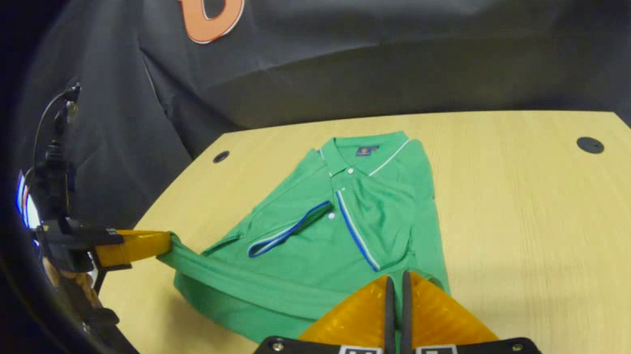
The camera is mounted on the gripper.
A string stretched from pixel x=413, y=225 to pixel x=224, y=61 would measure 68 centimetres.
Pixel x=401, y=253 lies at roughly 26 centimetres from the camera.
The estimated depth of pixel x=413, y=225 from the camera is 29 centimetres.
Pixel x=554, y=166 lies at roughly 25 centimetres from the camera.
